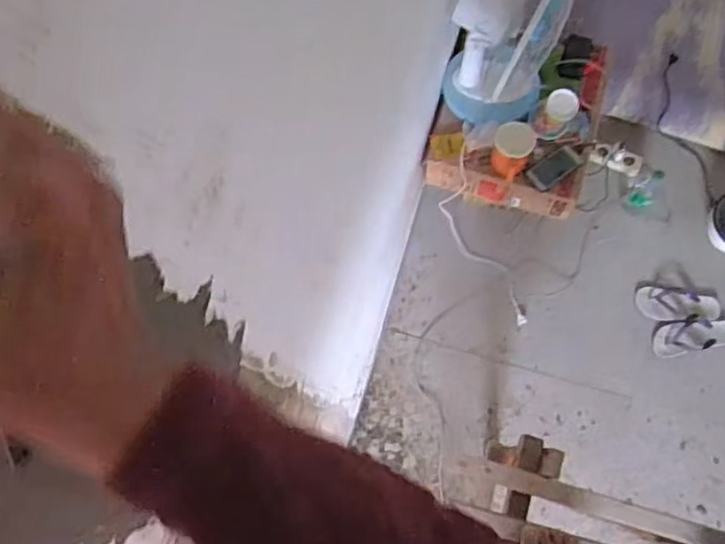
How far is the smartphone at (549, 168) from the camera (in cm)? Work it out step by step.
Edges: (530, 184), (574, 150)
Real size across the line of sight ≈ 14.6 cm
Size in pixels = √((574 − 530)² + (184 − 150)²) = 56 px
Focal length ≈ 690 px
Distance = focal length × real size ÷ size in pixels = 690 × 14.6 ÷ 56 = 179.9 cm
